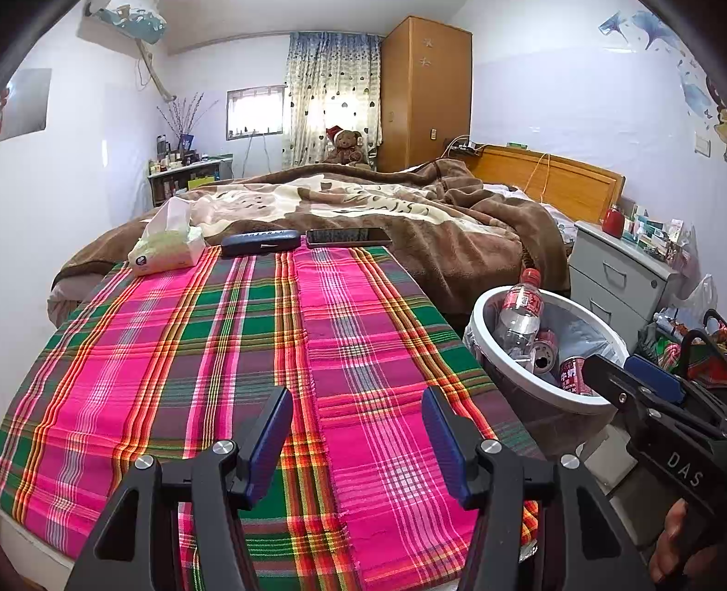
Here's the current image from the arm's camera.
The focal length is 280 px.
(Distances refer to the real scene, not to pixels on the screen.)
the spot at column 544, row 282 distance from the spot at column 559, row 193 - 69 cm
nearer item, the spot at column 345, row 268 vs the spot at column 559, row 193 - the spot at column 345, row 268
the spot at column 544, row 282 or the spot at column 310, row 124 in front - the spot at column 544, row 282
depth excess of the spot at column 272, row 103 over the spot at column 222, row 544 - 212 cm
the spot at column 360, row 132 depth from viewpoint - 240 cm
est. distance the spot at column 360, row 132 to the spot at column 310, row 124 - 48 cm
